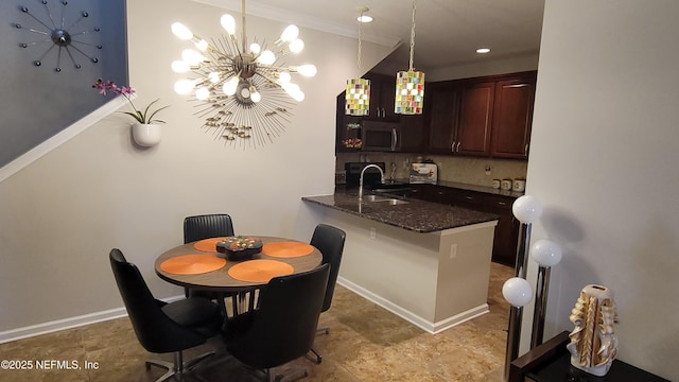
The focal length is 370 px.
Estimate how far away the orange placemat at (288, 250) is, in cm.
273.3
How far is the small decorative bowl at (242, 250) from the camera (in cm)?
251.0
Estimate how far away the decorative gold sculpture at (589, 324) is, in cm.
155.2
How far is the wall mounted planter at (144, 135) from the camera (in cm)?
300.8
